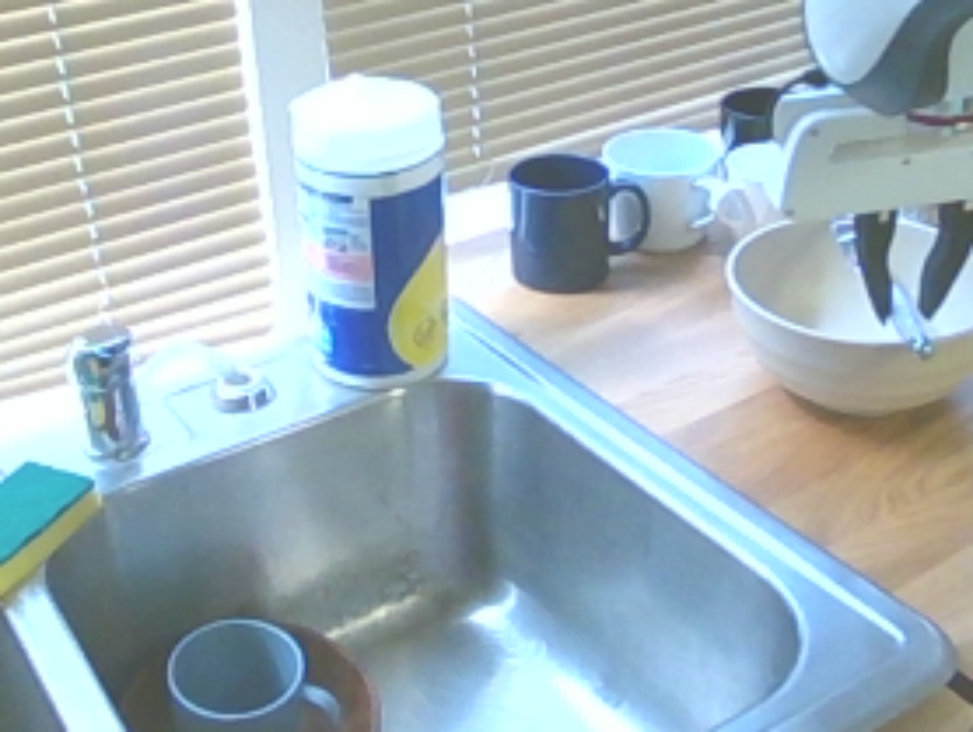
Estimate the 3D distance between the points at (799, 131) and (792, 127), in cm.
0.4
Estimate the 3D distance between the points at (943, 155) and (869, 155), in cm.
4.5
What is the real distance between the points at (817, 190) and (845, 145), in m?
0.03
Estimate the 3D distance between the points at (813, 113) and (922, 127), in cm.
6.4
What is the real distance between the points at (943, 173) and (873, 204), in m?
0.04
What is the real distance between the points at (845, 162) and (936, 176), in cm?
6.1
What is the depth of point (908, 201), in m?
0.85
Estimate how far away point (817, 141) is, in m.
0.82
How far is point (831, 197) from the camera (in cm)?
84.0
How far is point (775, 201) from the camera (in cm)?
83.9
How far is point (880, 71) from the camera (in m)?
0.65
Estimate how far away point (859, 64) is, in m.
0.66
